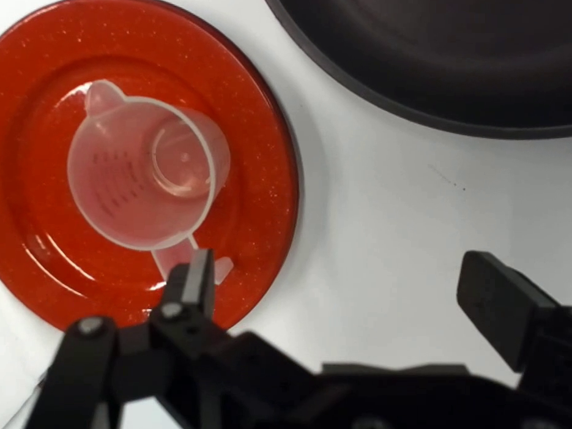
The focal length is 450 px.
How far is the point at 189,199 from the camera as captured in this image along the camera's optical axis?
0.311 meters

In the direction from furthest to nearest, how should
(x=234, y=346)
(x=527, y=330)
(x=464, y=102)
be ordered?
(x=464, y=102)
(x=527, y=330)
(x=234, y=346)

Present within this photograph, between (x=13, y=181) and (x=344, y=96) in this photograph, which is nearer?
(x=344, y=96)

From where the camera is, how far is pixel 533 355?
3.90 inches

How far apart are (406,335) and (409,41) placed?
8.11 inches

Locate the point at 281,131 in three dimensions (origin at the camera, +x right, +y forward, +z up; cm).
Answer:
(-0.3, 28.2, 5.2)

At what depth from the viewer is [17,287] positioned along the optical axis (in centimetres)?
34.7

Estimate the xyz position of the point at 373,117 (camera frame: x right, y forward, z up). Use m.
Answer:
(0.057, 0.301, 0.064)

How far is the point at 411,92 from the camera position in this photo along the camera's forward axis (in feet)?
0.850

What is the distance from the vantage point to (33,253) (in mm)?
344

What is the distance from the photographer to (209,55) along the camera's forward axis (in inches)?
10.85

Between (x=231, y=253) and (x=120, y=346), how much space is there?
0.215 meters

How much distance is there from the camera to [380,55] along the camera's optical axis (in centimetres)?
27.4

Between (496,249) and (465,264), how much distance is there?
0.171m

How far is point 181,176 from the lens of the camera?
12.32 inches

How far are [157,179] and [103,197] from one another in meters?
0.054

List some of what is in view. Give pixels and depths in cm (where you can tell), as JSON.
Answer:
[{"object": "clear jug", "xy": [140, 177]}, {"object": "pan", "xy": [471, 67], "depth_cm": 28.0}, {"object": "red plate", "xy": [254, 183], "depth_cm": 29.9}]

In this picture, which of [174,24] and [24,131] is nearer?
[174,24]
